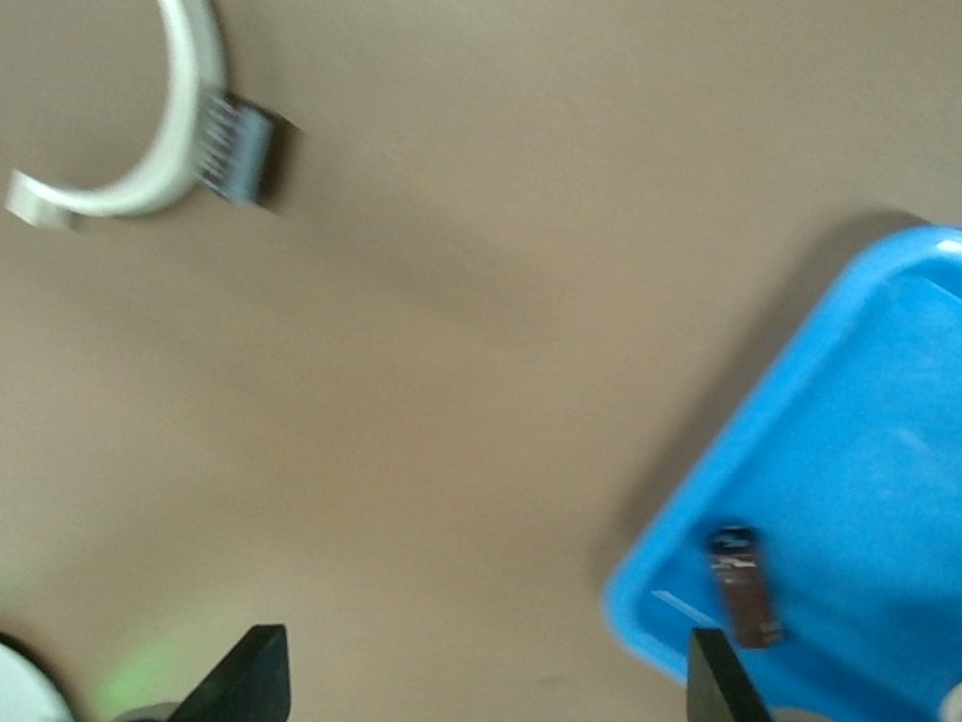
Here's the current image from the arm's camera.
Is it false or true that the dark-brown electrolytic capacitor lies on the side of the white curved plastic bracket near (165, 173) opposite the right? False
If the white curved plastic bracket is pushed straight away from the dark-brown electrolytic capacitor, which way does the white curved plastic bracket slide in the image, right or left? Left
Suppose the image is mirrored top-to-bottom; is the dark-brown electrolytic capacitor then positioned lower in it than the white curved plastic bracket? No
